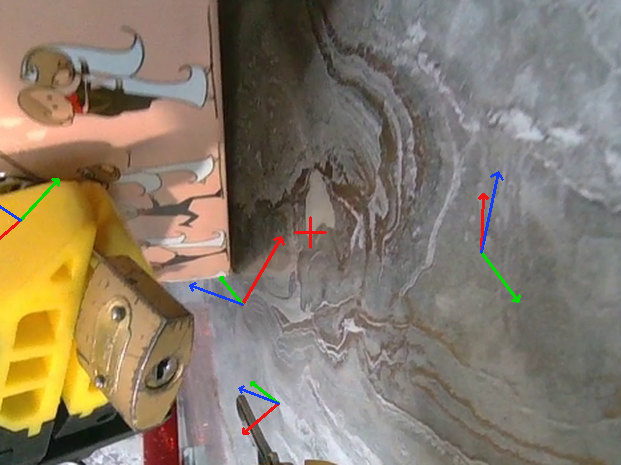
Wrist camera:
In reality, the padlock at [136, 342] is 1.0 inches wide.
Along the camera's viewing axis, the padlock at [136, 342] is 3.9 inches out.
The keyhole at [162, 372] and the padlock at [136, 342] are 0.4 inches apart.
